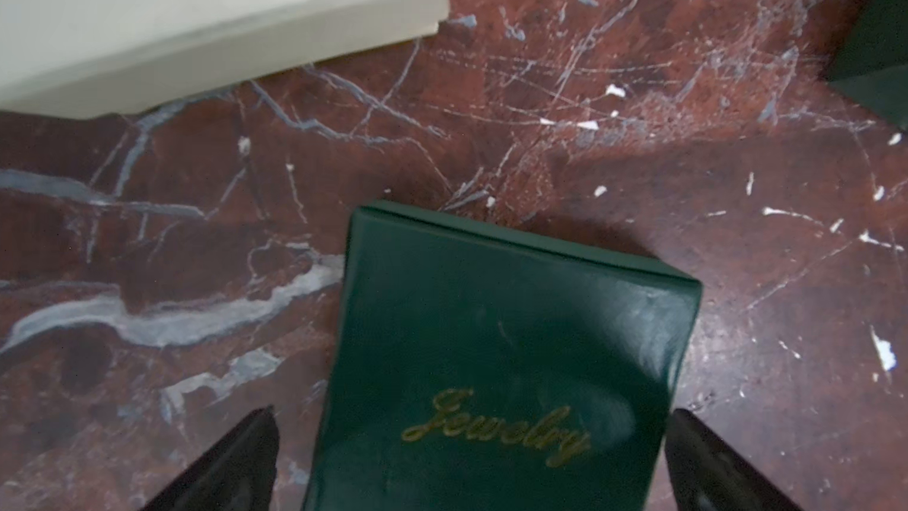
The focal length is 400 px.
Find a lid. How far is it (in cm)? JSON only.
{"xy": [493, 345], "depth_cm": 9.1}
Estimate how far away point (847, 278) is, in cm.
11.6
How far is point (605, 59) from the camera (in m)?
0.109
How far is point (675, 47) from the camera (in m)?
0.109
